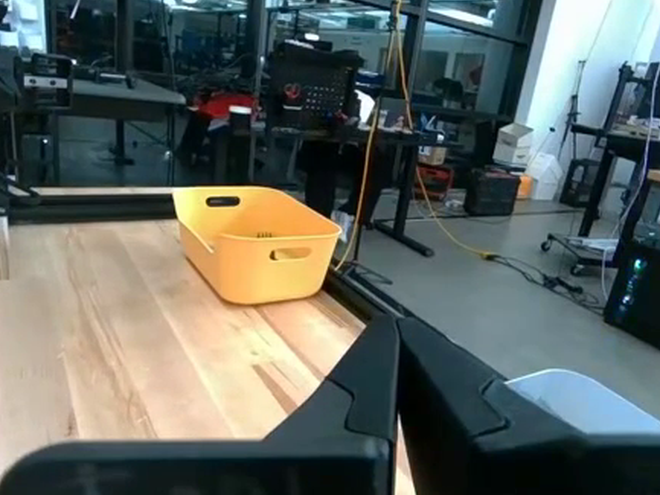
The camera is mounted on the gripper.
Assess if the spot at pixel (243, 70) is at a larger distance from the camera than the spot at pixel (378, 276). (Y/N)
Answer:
Y.
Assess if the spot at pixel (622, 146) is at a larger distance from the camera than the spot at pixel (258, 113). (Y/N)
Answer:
Y.
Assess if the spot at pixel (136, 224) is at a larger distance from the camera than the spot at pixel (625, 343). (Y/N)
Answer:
N.
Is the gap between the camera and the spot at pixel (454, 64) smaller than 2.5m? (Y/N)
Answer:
N.
